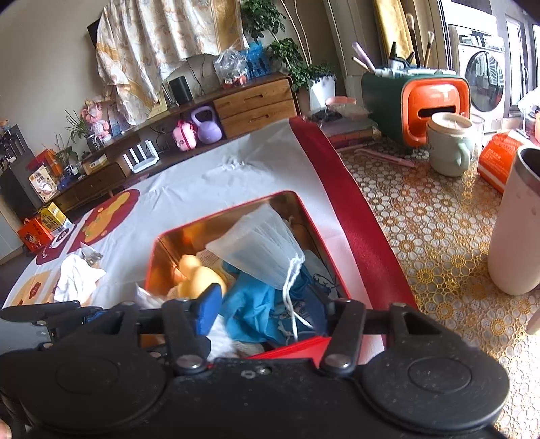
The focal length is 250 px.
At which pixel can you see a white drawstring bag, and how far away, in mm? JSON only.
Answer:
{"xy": [260, 250], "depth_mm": 215}

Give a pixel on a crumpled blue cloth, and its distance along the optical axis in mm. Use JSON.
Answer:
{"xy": [256, 310], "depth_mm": 191}

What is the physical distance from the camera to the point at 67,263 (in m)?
0.318

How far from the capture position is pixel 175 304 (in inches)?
3.81

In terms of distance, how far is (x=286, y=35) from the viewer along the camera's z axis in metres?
1.260

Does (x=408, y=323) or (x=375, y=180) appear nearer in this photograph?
(x=408, y=323)

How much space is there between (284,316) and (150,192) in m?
0.461

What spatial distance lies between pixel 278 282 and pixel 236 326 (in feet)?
0.156

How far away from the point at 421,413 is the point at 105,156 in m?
2.077

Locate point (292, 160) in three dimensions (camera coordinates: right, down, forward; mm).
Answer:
(44, -113, 401)

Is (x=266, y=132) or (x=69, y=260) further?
(x=266, y=132)

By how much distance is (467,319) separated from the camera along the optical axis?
0.162 metres

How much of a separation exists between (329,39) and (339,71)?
0.239 meters

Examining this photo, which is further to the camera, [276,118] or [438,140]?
[276,118]

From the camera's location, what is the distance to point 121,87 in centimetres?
132.5

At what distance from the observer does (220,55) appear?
4.273ft

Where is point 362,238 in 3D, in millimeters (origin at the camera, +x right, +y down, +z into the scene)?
(108, 10, 266)

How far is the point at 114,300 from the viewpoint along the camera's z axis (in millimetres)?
304

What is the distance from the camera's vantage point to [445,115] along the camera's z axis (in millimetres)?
288
